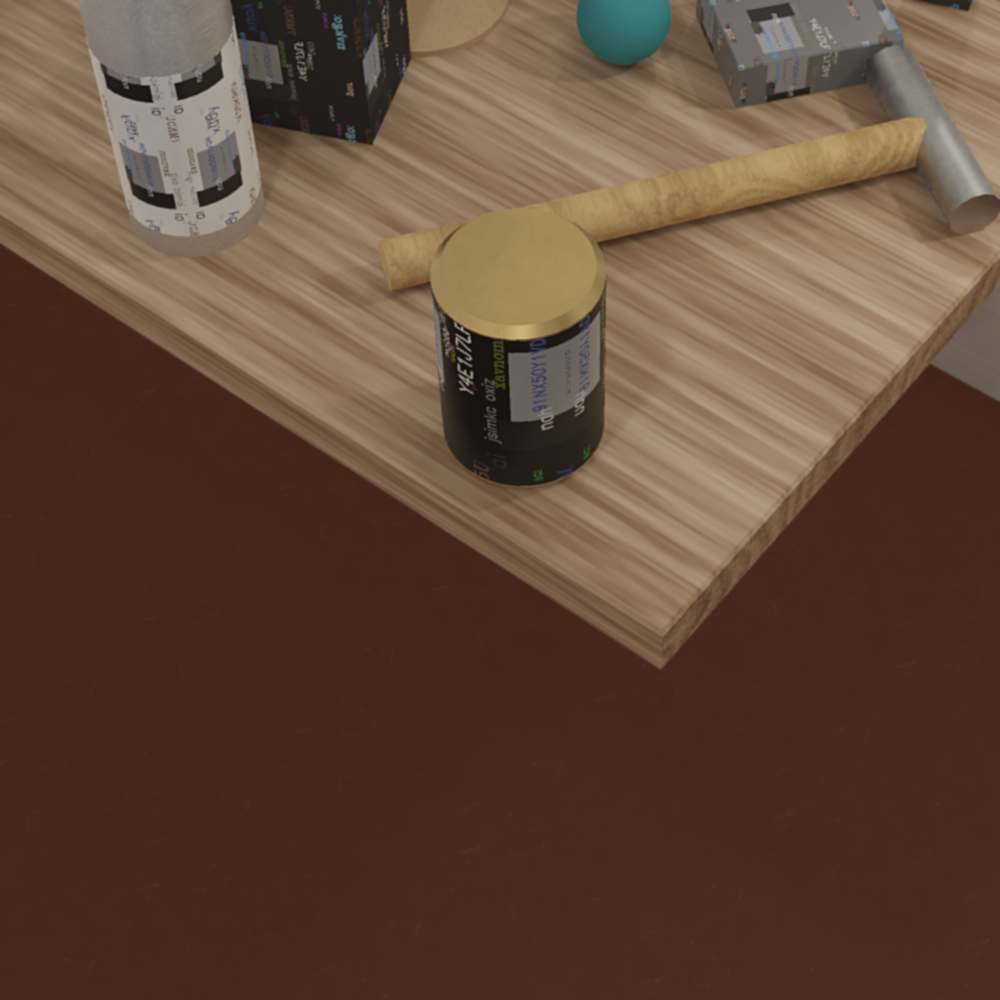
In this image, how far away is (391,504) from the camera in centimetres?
205.5

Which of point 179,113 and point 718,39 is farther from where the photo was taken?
point 718,39

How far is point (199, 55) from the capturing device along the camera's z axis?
3.173 feet

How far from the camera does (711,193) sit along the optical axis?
104.9cm

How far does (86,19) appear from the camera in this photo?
0.96 metres

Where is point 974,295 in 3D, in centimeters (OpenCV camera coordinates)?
(23.0, -9.9, 104.7)

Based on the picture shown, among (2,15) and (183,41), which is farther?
(2,15)

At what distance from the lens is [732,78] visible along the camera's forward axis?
3.628 ft

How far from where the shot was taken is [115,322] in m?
2.20

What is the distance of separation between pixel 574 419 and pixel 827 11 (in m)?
0.31

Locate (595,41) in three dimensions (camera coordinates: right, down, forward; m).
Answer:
(0.049, -0.235, 1.109)

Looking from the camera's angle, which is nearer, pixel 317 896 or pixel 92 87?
pixel 92 87

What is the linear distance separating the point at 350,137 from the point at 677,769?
0.91 metres

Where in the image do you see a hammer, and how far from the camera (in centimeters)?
(772, 175), 105.3 centimeters

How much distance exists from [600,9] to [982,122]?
20.3cm

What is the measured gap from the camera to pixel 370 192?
1.08 m

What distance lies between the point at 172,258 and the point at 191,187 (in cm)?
5.0

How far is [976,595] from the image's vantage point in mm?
1973
